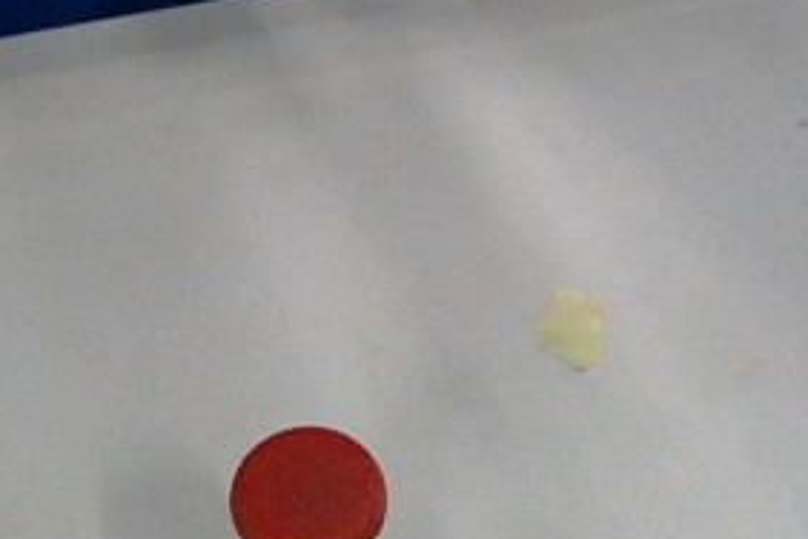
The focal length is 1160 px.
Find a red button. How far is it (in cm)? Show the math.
Pixel: (305, 488)
Edge pixels: (230, 501), (385, 501)
Apparent span = 385 - 230 = 155 px
True span ≈ 3.7 cm
Depth = focal length * true span / apparent span = 1160 * 3.7 / 155 = 27.7 cm
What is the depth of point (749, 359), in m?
0.406
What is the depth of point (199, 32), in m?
0.539
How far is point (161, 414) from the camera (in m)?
0.379
